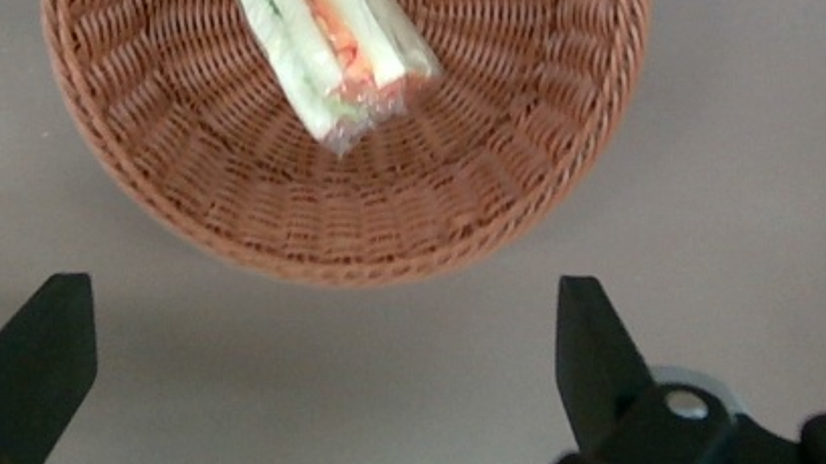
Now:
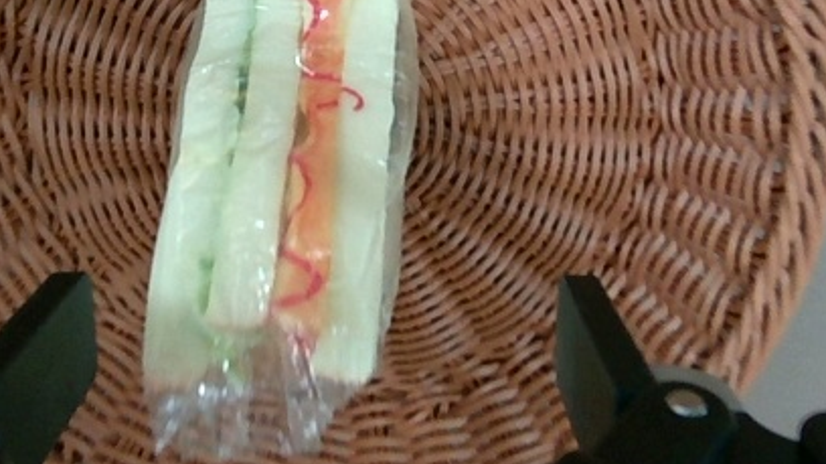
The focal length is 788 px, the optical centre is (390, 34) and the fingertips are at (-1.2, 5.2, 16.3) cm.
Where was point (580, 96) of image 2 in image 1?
out of view
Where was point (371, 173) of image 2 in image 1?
out of view
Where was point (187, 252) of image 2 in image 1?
[296, 80]
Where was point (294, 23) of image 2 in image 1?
out of view
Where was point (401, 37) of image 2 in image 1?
out of view
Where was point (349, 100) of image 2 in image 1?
out of view
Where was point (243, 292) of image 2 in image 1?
[329, 77]
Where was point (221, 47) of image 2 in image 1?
out of view
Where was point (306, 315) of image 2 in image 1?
[359, 65]
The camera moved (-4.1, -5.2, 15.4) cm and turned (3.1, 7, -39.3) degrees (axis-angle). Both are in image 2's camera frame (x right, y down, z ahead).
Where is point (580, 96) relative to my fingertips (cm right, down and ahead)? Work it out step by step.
Same point in image 1: out of view, so can't triangulate
Depth by eye ≈ 26.3 cm
Right of the camera = (x − centre x) × depth ÷ focal length = (580 − 390) × 26.3 ÷ 788 = 6.3 cm
Down from the camera = (y − centre y) × depth ÷ focal length = (96 − 34) × 26.3 ÷ 788 = 2.1 cm
From the fingertips = (right, down, depth) − fingertips = (6.3, 2.1, 26.3) − (-1.2, 5.2, 16.3) = (7.5, -3.1, 10.0) cm
Would closing now pinch that exact spot? no
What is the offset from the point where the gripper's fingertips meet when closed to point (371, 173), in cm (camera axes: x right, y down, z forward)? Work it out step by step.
Same point in image 1: out of view, so can't triangulate
Depth by eye ≈ 17.5 cm
Right of the camera = (x − centre x) × depth ÷ focal length = (371 − 390) × 17.5 ÷ 788 = -0.4 cm
Down from the camera = (y − centre y) × depth ÷ focal length = (173 − 34) × 17.5 ÷ 788 = 3.1 cm
From the fingertips = (right, down, depth) − fingertips = (-0.4, 3.1, 17.5) − (-1.2, 5.2, 16.3) = (0.8, -2.1, 1.2) cm
Would closing now pinch that exact spot? no
